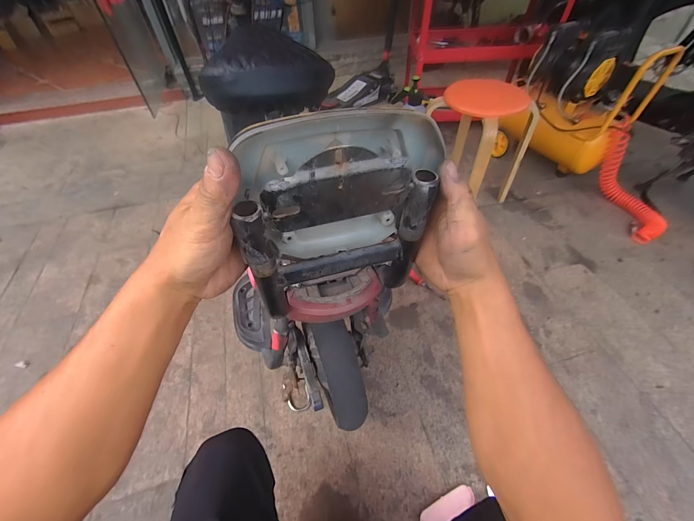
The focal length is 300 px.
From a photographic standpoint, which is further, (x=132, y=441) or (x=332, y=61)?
(x=332, y=61)

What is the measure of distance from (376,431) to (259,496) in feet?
1.274

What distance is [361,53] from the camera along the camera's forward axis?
209.3 cm

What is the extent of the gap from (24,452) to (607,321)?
1.213m

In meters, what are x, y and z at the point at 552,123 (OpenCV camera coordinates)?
(0.814, -0.542, 1.189)

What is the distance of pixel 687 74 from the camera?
127.3 centimetres

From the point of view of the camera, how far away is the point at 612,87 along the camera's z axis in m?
1.052

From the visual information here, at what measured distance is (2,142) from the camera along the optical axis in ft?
5.827

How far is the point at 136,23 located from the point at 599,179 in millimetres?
2598

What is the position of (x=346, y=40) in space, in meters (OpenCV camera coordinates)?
(-0.002, -1.545, 2.109)

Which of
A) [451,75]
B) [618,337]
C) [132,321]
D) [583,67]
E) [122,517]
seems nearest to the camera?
[132,321]

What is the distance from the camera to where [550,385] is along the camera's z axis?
0.246 meters

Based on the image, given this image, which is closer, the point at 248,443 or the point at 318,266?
the point at 318,266

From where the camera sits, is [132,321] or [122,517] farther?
[122,517]

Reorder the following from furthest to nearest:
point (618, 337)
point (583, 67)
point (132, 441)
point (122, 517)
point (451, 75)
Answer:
point (451, 75), point (583, 67), point (618, 337), point (122, 517), point (132, 441)

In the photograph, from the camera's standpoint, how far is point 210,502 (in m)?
0.417

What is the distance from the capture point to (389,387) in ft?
2.756

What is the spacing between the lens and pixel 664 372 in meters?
0.811

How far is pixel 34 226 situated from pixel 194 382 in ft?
3.660

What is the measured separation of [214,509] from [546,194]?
1.455 m

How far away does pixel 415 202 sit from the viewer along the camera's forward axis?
24.4 cm

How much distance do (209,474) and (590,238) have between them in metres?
1.327

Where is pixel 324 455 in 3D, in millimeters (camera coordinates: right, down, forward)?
(-55, 478, 736)
